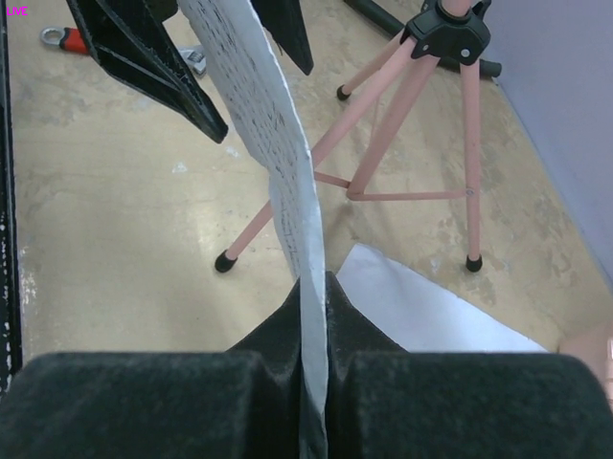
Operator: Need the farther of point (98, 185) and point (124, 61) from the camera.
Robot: point (98, 185)
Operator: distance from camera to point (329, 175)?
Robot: 0.536 m
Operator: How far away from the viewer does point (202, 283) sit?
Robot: 0.466 m
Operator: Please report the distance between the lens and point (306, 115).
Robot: 0.588 m
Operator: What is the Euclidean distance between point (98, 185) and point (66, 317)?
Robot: 0.157 m
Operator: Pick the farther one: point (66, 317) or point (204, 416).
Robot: point (66, 317)
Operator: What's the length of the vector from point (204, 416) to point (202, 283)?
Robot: 0.450 m
